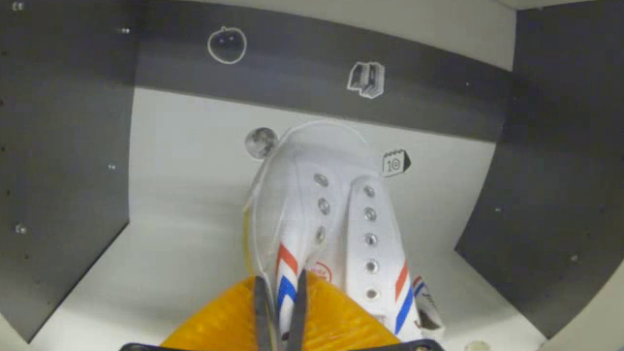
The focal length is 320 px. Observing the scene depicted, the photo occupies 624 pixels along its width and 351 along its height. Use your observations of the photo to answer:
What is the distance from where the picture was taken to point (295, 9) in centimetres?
19.8

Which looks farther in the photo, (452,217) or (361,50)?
(452,217)

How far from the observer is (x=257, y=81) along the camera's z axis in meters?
0.217

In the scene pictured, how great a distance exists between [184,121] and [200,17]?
0.300ft

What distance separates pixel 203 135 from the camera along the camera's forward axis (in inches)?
8.92

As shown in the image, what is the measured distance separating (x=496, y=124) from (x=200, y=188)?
0.290 meters

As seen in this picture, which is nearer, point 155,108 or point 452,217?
point 155,108

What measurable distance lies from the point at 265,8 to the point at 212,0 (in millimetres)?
41

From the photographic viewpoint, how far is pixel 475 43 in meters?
0.234

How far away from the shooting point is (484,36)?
233 millimetres

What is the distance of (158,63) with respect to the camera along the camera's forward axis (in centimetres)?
19.6

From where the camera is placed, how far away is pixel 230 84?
0.214 metres

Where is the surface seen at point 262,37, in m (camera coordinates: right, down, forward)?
(-0.036, -0.114, 0.203)

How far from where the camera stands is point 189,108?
0.216m

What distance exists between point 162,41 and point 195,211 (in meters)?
0.161

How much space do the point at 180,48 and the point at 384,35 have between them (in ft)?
0.525

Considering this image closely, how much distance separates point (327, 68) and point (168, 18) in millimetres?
130

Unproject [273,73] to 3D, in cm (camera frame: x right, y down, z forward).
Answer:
(-2.8, -8.6, 21.6)

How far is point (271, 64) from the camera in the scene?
8.38 inches

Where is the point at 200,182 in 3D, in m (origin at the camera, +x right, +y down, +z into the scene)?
(-0.091, 0.009, 0.242)
